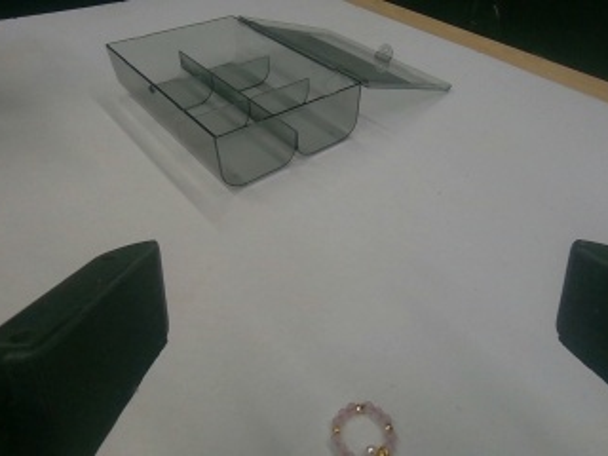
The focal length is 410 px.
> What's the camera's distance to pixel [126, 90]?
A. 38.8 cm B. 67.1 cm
A. 38.8 cm
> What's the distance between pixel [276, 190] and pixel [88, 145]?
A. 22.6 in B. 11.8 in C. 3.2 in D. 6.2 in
D. 6.2 in
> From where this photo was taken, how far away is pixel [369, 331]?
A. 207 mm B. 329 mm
A. 207 mm
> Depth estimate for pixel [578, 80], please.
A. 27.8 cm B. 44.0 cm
B. 44.0 cm
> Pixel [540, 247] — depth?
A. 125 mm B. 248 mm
B. 248 mm
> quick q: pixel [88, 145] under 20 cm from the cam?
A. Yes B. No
B. No
